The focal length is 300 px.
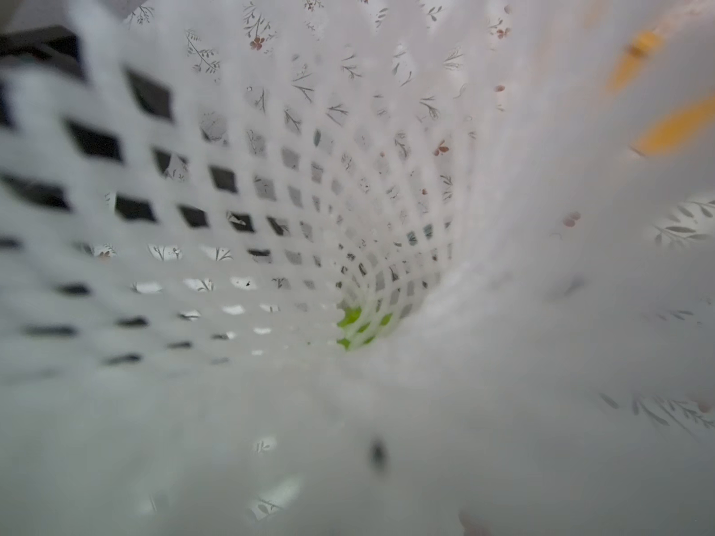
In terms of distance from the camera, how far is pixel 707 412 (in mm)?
158

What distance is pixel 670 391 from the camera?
0.165 m

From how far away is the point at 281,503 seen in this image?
123 mm

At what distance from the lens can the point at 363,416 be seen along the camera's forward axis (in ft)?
0.328

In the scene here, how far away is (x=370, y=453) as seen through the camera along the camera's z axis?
0.274ft

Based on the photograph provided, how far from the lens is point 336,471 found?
114 millimetres

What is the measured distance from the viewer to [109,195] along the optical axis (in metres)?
0.053

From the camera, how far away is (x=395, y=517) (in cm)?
6.0

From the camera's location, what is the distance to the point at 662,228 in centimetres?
19.7
